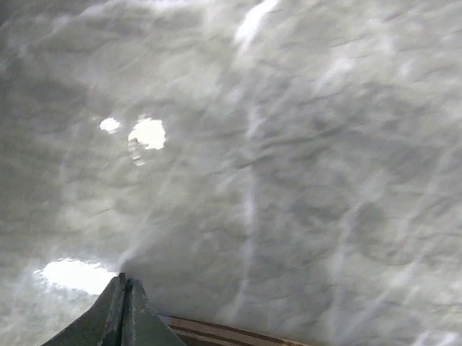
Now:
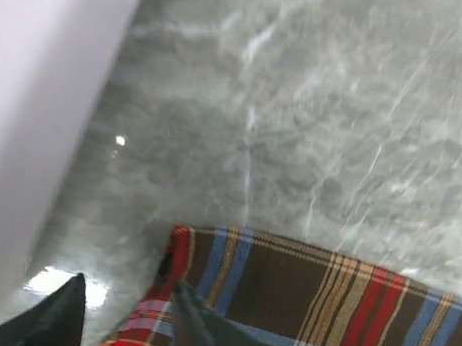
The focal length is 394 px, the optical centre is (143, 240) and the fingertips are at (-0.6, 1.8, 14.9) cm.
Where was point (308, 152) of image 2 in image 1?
[336, 167]
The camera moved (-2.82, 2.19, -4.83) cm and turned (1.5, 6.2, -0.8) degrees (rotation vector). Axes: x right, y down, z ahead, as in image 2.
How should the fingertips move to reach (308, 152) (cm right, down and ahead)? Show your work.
Same point in image 1: (336, 167)
Lens distortion: small
Without the rotation = (336, 167) rotated by (-1.5, -6.2, 0.8) degrees = (286, 183)
Shift in y = 183 − 152 = 31 px
Pixels from centre = 183 − 240 = -57 px
Depth = (focal length × move down − pixels from centre × move ahead) ÷ shift = (394 × 2.19 − (-57) × (-4.83)) ÷ 31 = (862.86 − 275.31) ÷ 31 = 587.55 ÷ 31 = 19.0 cm
Right of the camera = (x − centre x) × depth ÷ focal length = (308 − 143) × 19.0 ÷ 394 = 8.0 cm
Down from the camera = (y − centre y) × depth ÷ focal length = (152 − 240) × 19.0 ÷ 394 = -4.2 cm
From the fingertips = (right, down, depth) − fingertips = (8.0, -4.2, 19.0) − (-0.6, 1.8, 14.9) = (8.6, -6.0, 4.1) cm
Would the fingertips close on that exact spot? no
